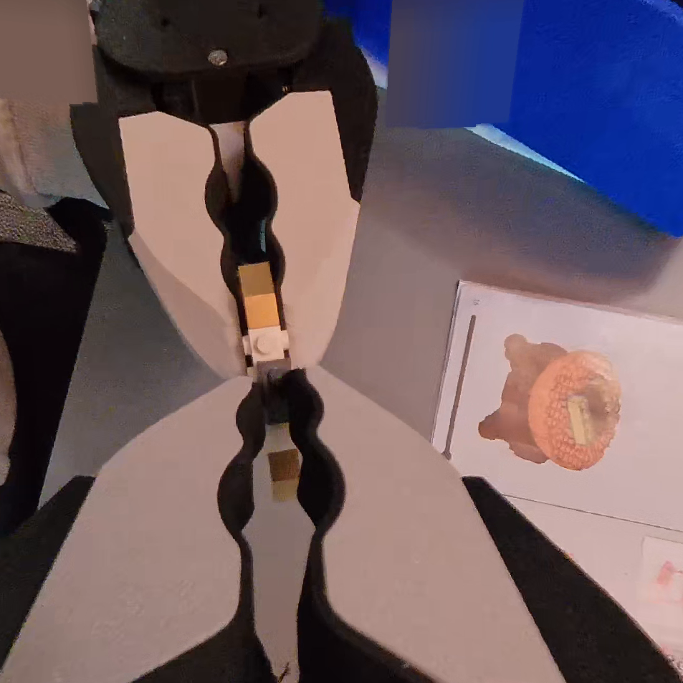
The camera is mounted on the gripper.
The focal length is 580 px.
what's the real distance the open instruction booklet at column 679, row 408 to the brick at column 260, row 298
About 232mm
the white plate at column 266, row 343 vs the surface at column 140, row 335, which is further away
The surface at column 140, row 335
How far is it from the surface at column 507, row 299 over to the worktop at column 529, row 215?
About 44mm
